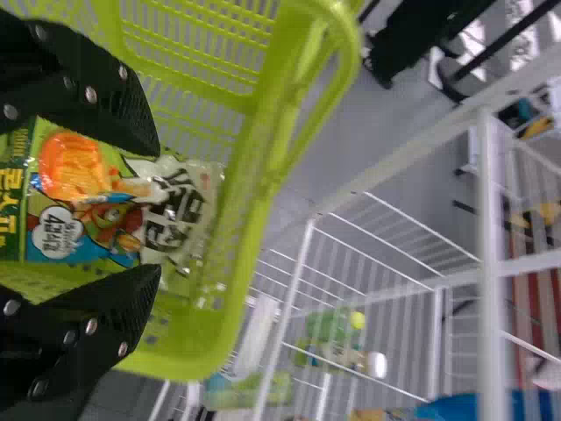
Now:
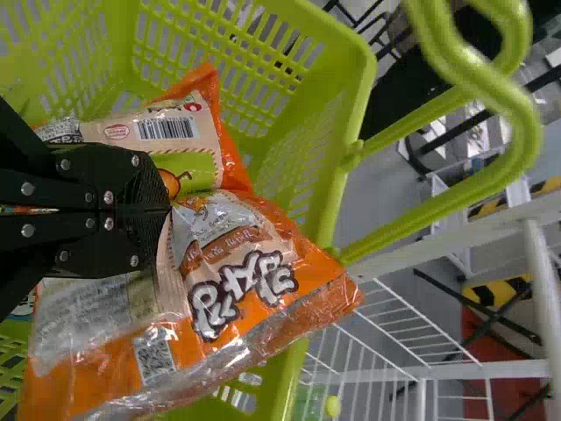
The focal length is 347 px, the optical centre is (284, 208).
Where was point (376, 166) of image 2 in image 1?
[405, 100]
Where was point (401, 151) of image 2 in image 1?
[432, 80]
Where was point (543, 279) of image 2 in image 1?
[487, 157]
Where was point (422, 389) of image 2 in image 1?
[436, 297]
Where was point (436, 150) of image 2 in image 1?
[473, 73]
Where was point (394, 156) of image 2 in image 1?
[425, 87]
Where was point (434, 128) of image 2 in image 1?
[470, 49]
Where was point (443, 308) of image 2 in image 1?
hidden
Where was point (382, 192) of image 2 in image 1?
[414, 126]
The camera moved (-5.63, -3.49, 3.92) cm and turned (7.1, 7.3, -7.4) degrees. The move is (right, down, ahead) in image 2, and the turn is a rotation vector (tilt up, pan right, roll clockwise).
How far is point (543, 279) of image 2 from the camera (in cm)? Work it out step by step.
Match in image 1: (487, 157)
Lens distortion: small
Corrected for the turn = (487, 157) rotated by (-7.1, -7.3, 7.4) degrees = (432, 224)
Shift in x = 432 - 543 = -111 px
Pixels from centre = 432 - 284 = 148 px
Depth = (focal length * move right - pixels from centre * move ahead) / shift = (347 * (-5.63) - 148 * 3.92) / (-111) = (-1953.61 - 580.16) / (-111) = -2533.77 / (-111) = 22.8 cm
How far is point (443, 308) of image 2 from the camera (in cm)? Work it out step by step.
Match in image 1: hidden, so can't triangulate
Depth by eye ≈ 182.5 cm
